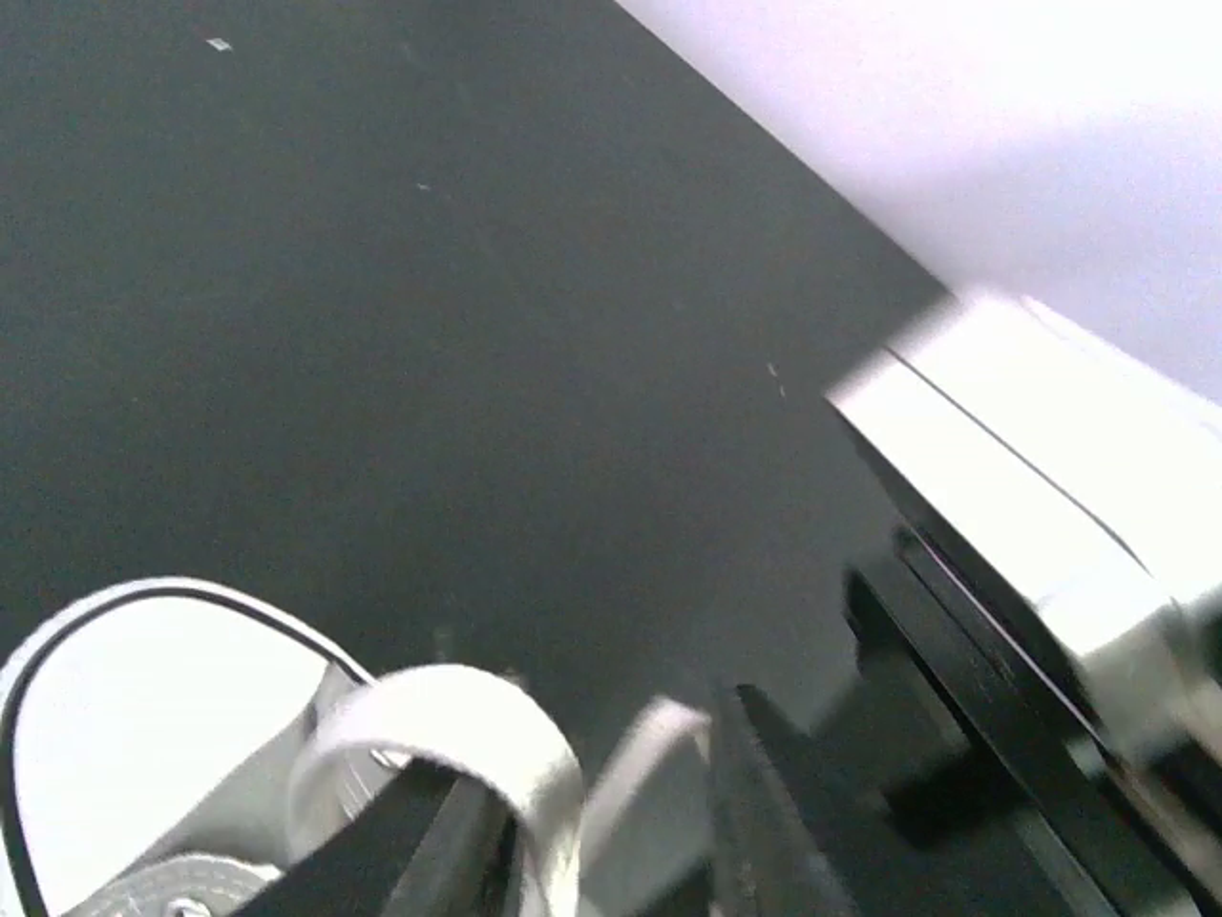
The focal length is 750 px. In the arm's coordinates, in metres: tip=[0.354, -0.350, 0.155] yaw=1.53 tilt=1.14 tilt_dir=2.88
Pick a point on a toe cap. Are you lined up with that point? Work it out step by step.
Toe cap: at (134, 707)
Where the gripper would land if lowered vertically: (386, 876)
Offset right in the picture ≈ -0.068 m
Offset up in the picture ≈ 0.023 m
Picture right, in the arm's axes = (cos(yaw), sin(yaw)) = (cos(1.53), sin(1.53)) = (0.041, 0.999)
Picture up, in the arm's axes = (-sin(yaw), cos(yaw)) = (-0.999, 0.041)
Move = offset right × picture right + offset up × picture up = -0.068 × (0.041, 0.999) + 0.023 × (-0.999, 0.041) = (-0.026, -0.067) m
New position = tip + move = (0.354, -0.350) + (-0.026, -0.067) = (0.328, -0.417) m
Length of the move = √((-0.026)² + (-0.067)²) = 0.072 m
Lined up (within 0.02 m)? 0.072 ≥ 0.02, so no
